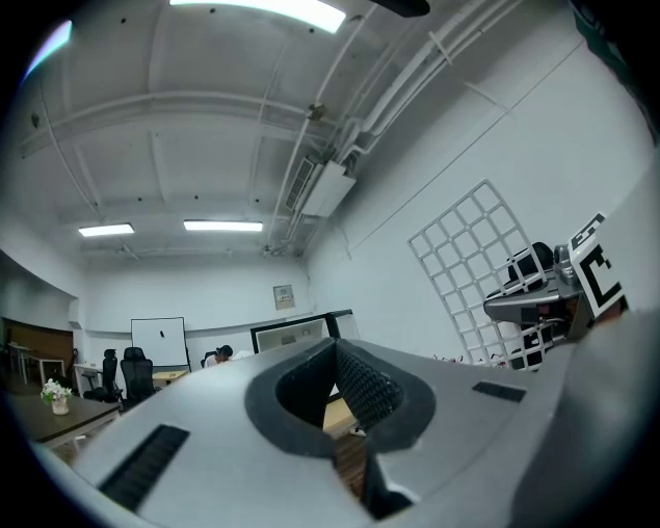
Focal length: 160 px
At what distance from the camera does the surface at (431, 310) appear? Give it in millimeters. 1465 millimeters, roughly.
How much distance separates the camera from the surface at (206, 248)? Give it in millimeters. 2853 millimeters or so.
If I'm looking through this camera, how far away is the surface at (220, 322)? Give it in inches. Depth: 108.0 inches.
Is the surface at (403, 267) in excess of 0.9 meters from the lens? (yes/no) Yes.
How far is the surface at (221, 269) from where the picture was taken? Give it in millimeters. Looks like 3100 millimeters.
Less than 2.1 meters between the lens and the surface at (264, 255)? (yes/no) No.
